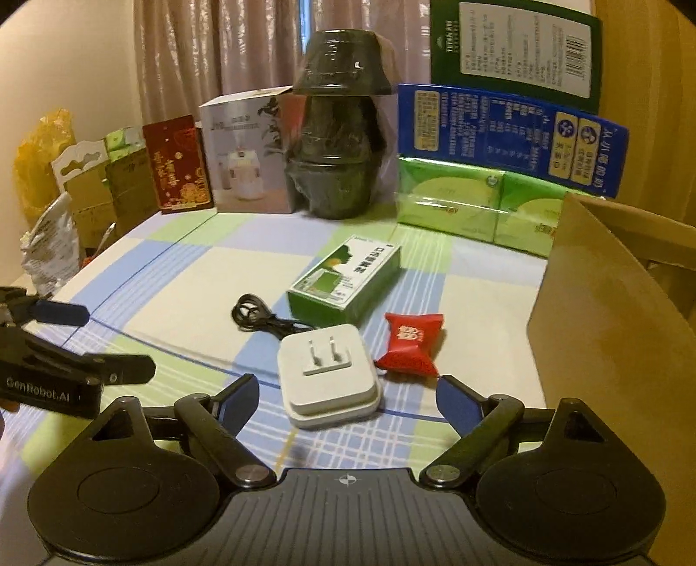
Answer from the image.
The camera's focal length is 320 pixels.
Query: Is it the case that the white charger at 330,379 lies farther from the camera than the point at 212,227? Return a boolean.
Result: False
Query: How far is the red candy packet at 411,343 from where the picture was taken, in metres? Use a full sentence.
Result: Seen from the camera, the red candy packet at 411,343 lies at a depth of 0.220 metres.
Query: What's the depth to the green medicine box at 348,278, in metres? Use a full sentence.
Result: The camera is separated from the green medicine box at 348,278 by 0.272 metres.
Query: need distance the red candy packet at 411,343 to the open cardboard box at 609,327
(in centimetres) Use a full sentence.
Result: From the red candy packet at 411,343 to the open cardboard box at 609,327 it is 13.1 centimetres.
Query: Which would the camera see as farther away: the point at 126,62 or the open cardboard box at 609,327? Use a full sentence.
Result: Between the point at 126,62 and the open cardboard box at 609,327, the object deeper in the scene is the point at 126,62.
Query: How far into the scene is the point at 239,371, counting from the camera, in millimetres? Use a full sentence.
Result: The camera is separated from the point at 239,371 by 236 millimetres.
